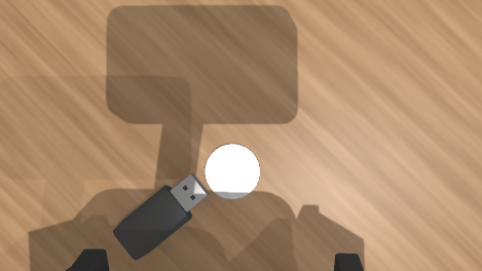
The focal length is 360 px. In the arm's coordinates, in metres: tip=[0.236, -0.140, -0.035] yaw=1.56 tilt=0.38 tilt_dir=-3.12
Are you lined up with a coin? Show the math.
Coin: at (232, 171)
Where the gripper would land: (235, 233)
Error right in the picture ≈ -0.001 m
Error up in the picture ≈ 0.028 m
Picture right, in the arm's axes = (cos(yaw), sin(yaw)) = (cos(1.56), sin(1.56)) = (0.011, 1.000)
Picture up, in the arm's axes = (-sin(yaw), cos(yaw)) = (-1.000, 0.011)
Move = error right × picture right + error up × picture up = -0.001 × (0.011, 1.000) + 0.028 × (-1.000, 0.011) = (-0.028, -0.001) m
New position = tip + move = (0.236, -0.140) + (-0.028, -0.001) = (0.208, -0.141) m
Distance to move = √((-0.028)² + (-0.001)²) = 0.028 m
Lined up (within 0.02 m)? 0.028 ≥ 0.02, so no
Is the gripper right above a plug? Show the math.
Plug: at (159, 217)
Where the gripper would land: (235, 233)
Error right in the picture ≈ -0.032 m
Error up in the picture ≈ 0.009 m
Picture right, in the arm's axes = (cos(yaw), sin(yaw)) = (cos(1.56), sin(1.56)) = (0.011, 1.000)
Picture up, in the arm's axes = (-sin(yaw), cos(yaw)) = (-1.000, 0.011)
Move = error right × picture right + error up × picture up = -0.032 × (0.011, 1.000) + 0.009 × (-1.000, 0.011) = (-0.009, -0.032) m
New position = tip + move = (0.236, -0.140) + (-0.009, -0.032) = (0.227, -0.172) m
Distance to move = √((-0.009)² + (-0.032)²) = 0.033 m
Lined up (within 0.02 m)? 0.033 ≥ 0.02, so no
